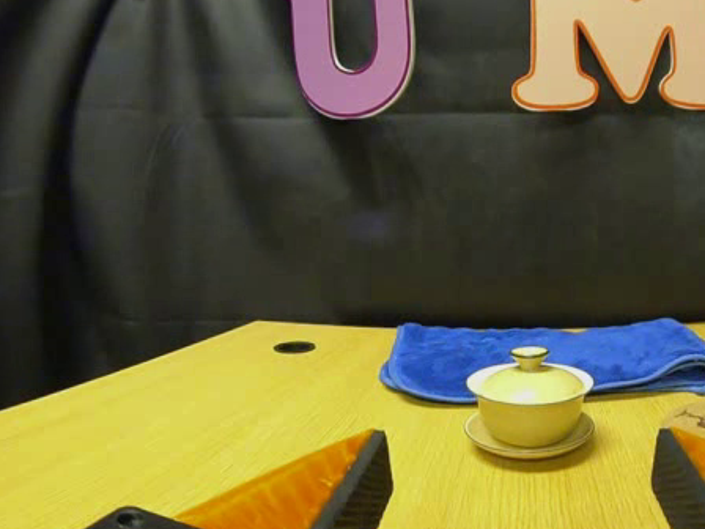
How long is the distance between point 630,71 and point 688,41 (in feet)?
0.34

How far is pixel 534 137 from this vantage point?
603mm

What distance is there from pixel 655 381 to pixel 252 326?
1.871 ft

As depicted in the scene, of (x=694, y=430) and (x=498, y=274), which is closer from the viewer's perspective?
(x=694, y=430)

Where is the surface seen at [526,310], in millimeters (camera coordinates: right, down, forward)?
(235, 75, 657)

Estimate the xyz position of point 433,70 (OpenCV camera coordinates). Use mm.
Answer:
(98, -299, 632)

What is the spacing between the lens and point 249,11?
0.72 m

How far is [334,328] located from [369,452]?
0.62 meters

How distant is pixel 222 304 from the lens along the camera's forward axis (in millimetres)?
799

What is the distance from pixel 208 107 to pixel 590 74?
0.58 metres

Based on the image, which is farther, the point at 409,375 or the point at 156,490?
the point at 409,375

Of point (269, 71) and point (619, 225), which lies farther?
point (269, 71)

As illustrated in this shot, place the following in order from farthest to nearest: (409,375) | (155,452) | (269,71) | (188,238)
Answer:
(188,238), (269,71), (409,375), (155,452)

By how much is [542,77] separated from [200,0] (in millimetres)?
605

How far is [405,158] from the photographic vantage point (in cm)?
66.9

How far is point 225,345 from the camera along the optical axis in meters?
0.65

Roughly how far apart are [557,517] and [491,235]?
476 millimetres

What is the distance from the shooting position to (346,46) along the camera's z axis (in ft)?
2.16

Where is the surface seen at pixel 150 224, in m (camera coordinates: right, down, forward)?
(-0.339, -0.065, 0.785)

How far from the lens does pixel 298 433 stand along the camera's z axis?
1.223 feet

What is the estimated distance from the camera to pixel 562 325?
0.64 meters

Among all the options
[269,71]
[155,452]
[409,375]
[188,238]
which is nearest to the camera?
[155,452]

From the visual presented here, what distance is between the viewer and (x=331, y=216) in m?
0.72
